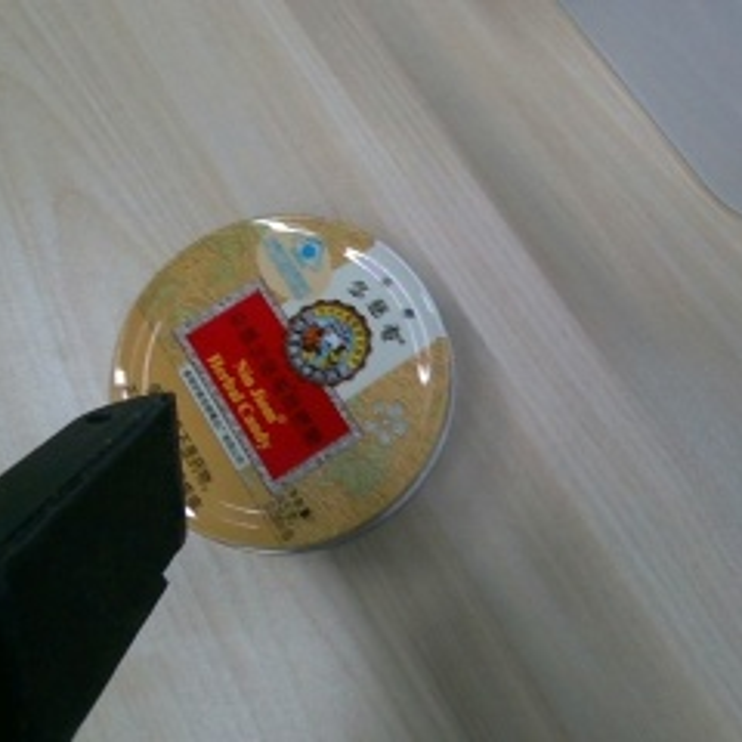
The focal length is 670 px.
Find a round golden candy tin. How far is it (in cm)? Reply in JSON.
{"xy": [285, 326], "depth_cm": 13.8}
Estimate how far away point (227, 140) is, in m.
0.17
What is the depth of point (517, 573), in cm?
14.8
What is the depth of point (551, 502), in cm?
15.1
